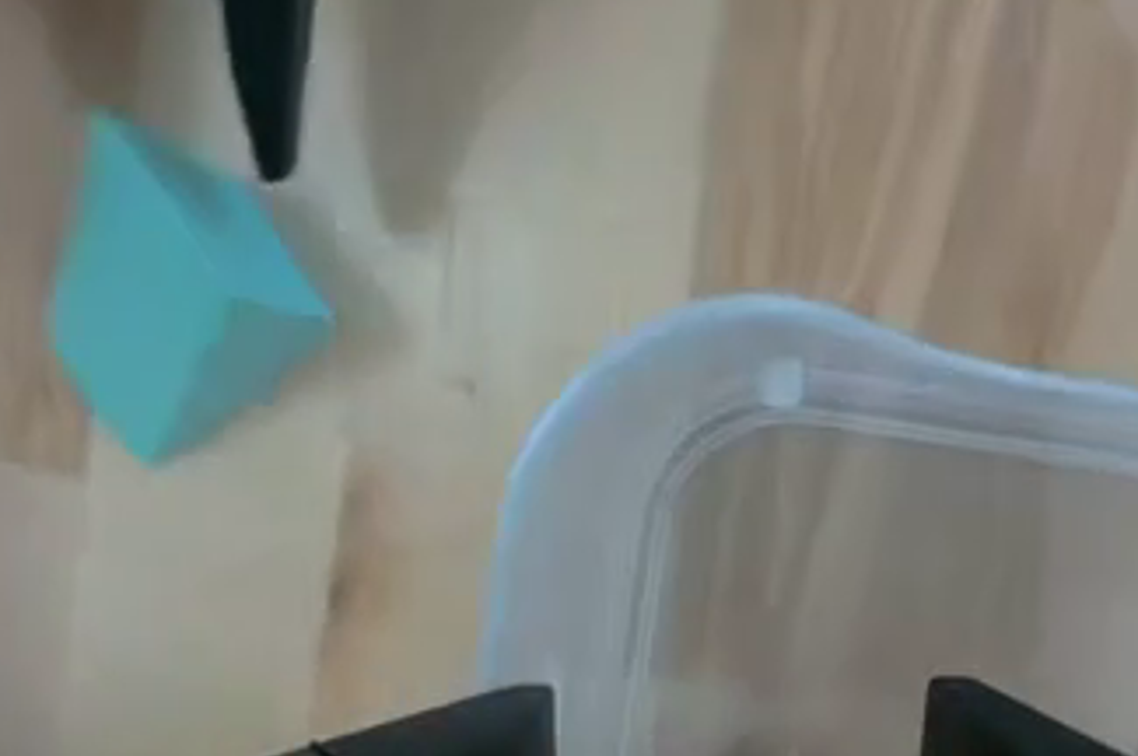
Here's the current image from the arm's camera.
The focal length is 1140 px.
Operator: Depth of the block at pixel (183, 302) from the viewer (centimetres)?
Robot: 16
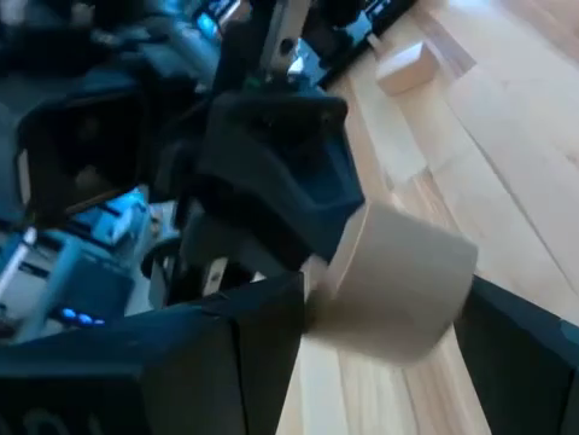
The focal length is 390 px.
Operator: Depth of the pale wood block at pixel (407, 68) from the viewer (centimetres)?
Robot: 42
